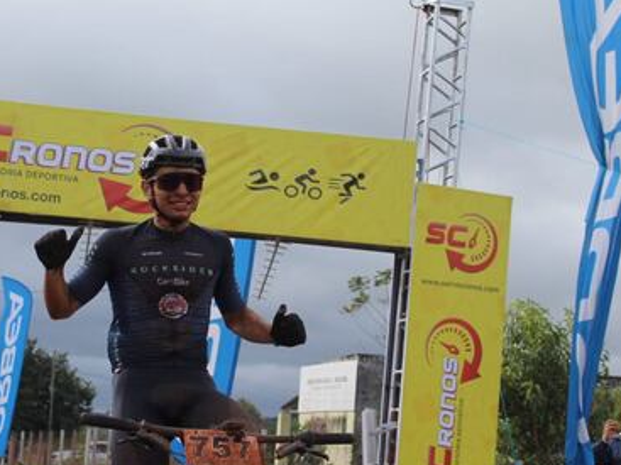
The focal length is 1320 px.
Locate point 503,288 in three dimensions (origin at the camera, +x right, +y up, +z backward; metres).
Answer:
(1.96, -0.57, -13.67)

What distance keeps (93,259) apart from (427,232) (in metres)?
8.27

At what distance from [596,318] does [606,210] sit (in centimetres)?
89

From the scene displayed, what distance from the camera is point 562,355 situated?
79.8ft

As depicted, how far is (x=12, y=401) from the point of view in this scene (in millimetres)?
26165

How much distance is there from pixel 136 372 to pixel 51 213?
7.43 metres

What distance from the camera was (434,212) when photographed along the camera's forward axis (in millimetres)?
13321

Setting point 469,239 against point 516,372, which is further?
point 516,372

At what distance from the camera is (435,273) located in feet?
43.9

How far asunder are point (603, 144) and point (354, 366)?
37469mm

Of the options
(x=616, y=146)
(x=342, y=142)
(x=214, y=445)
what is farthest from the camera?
(x=342, y=142)

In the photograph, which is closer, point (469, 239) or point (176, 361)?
point (176, 361)

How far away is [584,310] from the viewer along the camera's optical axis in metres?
11.1

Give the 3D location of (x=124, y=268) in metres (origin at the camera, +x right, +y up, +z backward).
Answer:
(-0.75, -0.14, -5.31)

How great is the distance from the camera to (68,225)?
12.6 m

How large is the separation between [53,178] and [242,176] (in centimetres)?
182

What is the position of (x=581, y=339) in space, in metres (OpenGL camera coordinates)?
(2.23, -0.88, -11.12)

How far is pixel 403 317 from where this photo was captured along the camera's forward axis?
13.5 m

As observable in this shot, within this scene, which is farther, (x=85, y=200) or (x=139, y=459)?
(x=85, y=200)

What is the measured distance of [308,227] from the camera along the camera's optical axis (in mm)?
12937

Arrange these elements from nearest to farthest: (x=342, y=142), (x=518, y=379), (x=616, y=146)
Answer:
(x=616, y=146)
(x=342, y=142)
(x=518, y=379)

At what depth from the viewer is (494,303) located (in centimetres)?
1357

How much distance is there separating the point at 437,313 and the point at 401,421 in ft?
3.74
